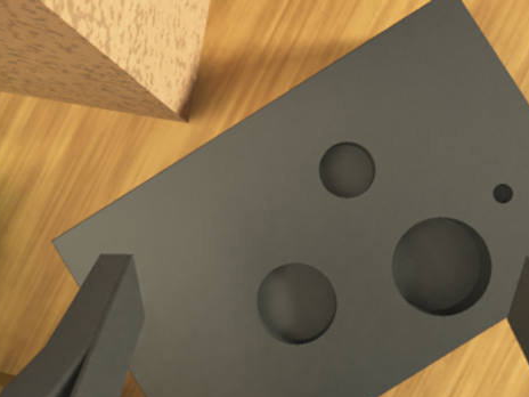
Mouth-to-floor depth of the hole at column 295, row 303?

~7 mm

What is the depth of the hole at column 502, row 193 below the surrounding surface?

~7 mm

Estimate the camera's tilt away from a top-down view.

~4 deg

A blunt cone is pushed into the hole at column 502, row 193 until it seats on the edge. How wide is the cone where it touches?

~7 mm

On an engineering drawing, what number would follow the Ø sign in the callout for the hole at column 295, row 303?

~29 mm

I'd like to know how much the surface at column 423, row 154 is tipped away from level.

~0 deg

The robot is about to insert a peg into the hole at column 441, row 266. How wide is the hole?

~35 mm

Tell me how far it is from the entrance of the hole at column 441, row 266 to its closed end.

~12 mm

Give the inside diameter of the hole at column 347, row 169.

~20 mm

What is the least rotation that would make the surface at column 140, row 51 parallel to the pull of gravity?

~0 deg

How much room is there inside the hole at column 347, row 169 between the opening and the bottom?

~9 mm

